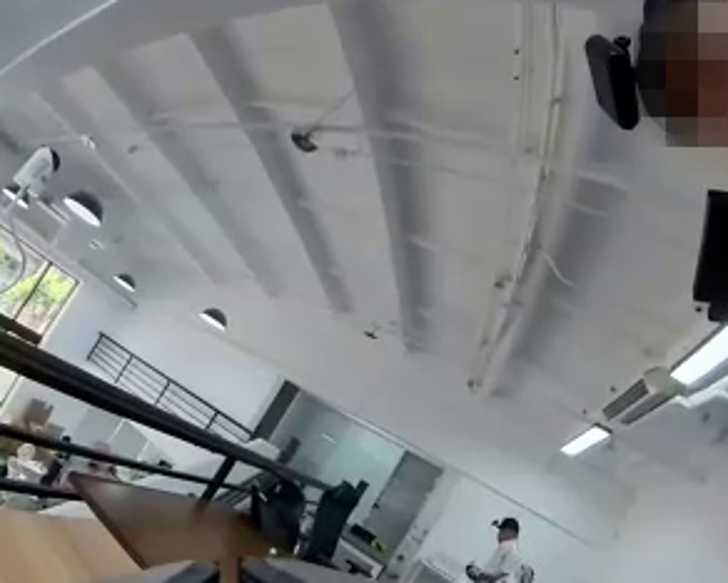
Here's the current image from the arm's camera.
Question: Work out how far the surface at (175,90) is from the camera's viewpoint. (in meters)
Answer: ~3.64 m

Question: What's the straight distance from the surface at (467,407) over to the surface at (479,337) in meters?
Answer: ~1.58 m

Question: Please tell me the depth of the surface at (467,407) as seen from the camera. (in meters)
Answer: ~5.88 m

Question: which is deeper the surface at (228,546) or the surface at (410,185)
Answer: the surface at (410,185)

